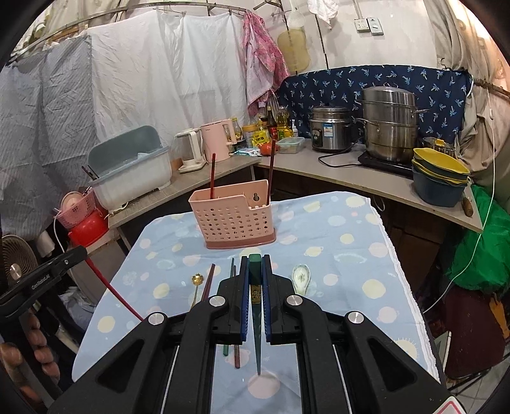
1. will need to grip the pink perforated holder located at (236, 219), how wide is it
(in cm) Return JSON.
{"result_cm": 18.1}
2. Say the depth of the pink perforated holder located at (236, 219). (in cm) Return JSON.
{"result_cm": 45.7}
